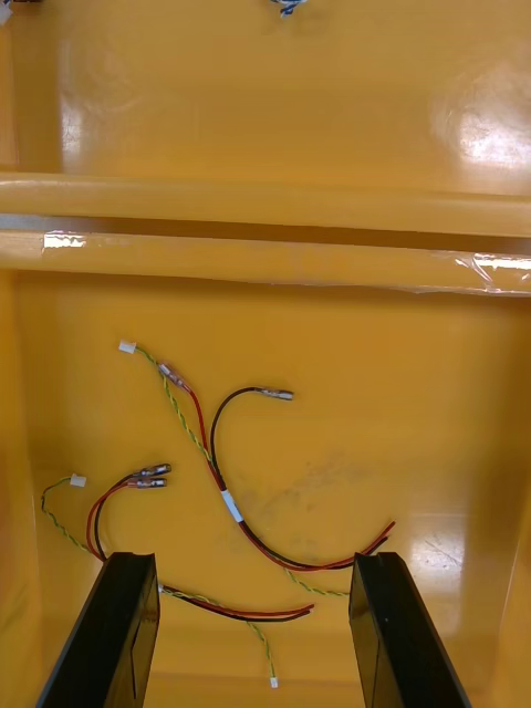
How far is the surface at column 254, row 79 from the surface at column 480, row 521?
Answer: 27.9 centimeters
Compare the depth of the surface at column 368, row 256 and the surface at column 254, row 79. Which is farther?
Answer: The surface at column 254, row 79
Say whether the surface at column 420, row 554 is located less than 50 centimeters from the camera that shot this.
Answer: Yep
Depth reading at the surface at column 277, row 79?
Answer: 21.0 centimeters
